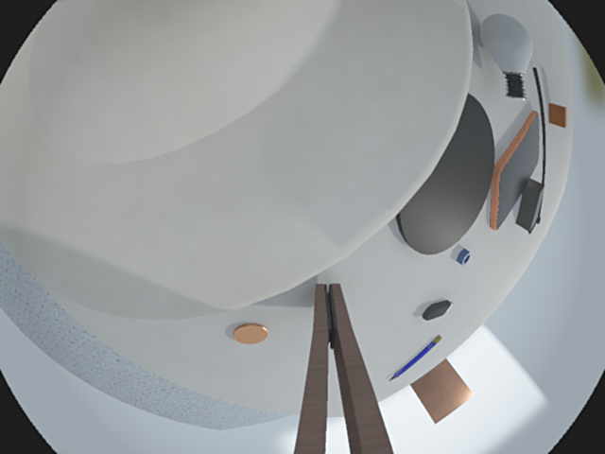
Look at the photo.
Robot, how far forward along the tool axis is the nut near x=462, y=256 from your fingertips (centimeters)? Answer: Looks like 3.2 centimeters.
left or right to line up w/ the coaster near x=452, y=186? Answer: right
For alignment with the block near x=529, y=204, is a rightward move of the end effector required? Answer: Yes
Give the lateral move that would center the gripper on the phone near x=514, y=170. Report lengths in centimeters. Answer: My estimate is 16.8 centimeters to the right.
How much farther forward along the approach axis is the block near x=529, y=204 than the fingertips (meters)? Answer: Close to 0.066 meters.
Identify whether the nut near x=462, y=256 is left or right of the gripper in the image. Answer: right
